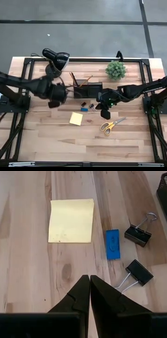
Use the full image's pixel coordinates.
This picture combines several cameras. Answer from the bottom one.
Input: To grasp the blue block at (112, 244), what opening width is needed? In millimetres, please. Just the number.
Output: 19
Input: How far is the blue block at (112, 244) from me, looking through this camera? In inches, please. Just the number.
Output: 9
